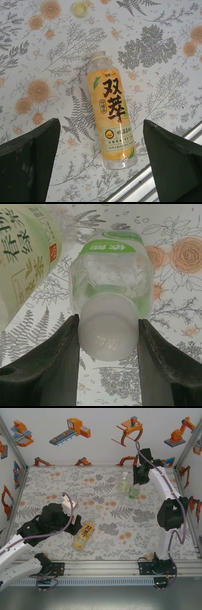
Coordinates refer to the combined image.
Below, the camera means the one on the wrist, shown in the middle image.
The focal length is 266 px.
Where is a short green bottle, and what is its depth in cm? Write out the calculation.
Position in the image: (112, 278)
Endpoints: (70, 295), (152, 295)
Size in pixels = 152 − 70 = 82 px
Real size ≈ 6.0 cm
Distance from the camera = focal length × real size / size in pixels = 266 × 6.0 / 82 = 19.5 cm
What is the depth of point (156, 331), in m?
0.12
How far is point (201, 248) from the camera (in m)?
0.28
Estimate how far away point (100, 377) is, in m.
0.34
